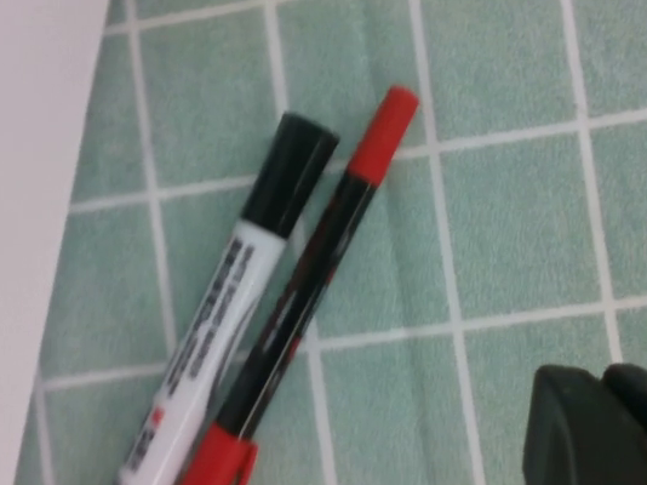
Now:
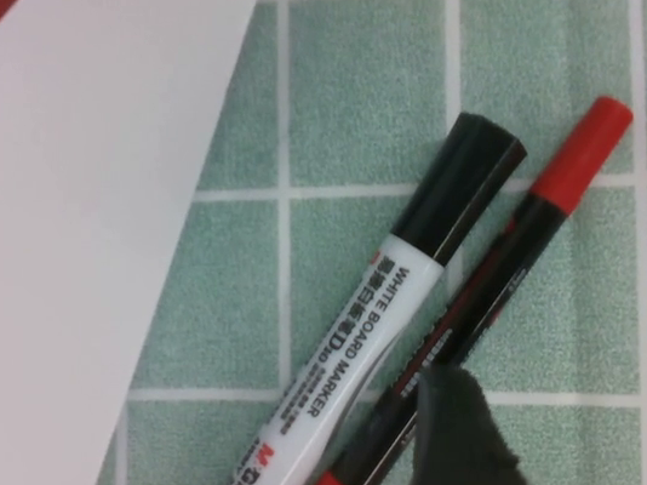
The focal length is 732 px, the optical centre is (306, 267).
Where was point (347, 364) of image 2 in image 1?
[215, 331]
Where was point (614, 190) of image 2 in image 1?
[414, 160]
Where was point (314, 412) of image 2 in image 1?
[193, 375]
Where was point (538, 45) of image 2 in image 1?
[342, 48]
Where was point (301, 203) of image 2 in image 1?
[168, 201]
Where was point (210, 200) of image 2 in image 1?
[92, 209]
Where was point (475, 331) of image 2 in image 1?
[315, 291]
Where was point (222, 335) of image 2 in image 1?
[116, 321]
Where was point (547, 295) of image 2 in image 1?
[373, 252]
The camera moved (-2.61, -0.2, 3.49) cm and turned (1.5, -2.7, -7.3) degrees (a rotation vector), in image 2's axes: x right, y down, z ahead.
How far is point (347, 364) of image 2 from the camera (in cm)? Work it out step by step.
Match in image 1: (215, 331)
Lens distortion: small
With the camera's turn undone = (215, 331) rotated by (-1.5, 2.7, 7.3) degrees = (241, 340)
Parallax in x = 241 - 347 = -106 px
Pixels from centre = 241 - 306 = -65 px
Depth = (focal length × move right - pixels from centre × move ahead) / parallax = (732 × (-2.61) - (-65) × 3.49) / (-106) = (-1910.52 - (-226.85)) / (-106) = -1683.67 / (-106) = 15.9 cm
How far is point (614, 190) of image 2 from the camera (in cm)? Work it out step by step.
Match in image 1: (414, 160)
Lens distortion: small
With the camera's turn undone = (414, 160) rotated by (-1.5, 2.7, 7.3) degrees = (461, 195)
Parallax in x = 461 - 614 = -153 px
Pixels from centre = 461 - 306 = 155 px
Depth = (focal length × move right - pixels from centre × move ahead) / parallax = (732 × (-2.61) - 155 × 3.49) / (-153) = (-1910.52 - 540.95) / (-153) = -2451.47 / (-153) = 16.0 cm
